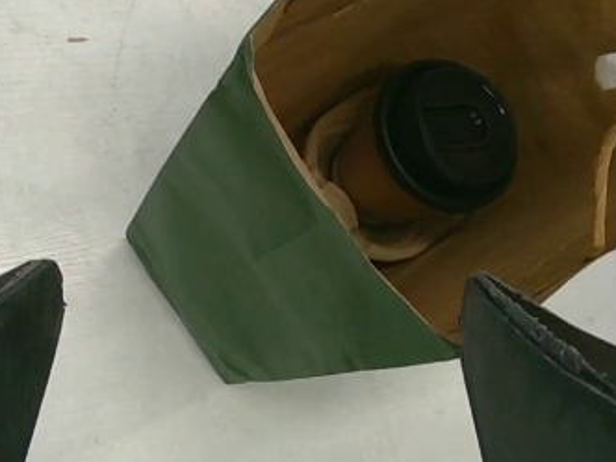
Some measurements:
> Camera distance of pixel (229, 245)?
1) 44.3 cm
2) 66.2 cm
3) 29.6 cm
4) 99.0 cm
3
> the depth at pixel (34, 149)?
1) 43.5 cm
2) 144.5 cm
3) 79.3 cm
1
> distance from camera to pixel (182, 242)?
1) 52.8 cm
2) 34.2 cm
2
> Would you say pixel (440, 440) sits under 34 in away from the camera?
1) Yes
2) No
1
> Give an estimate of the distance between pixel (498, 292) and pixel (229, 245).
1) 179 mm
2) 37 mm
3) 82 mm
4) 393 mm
1
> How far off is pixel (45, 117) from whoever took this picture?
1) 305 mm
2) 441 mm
2
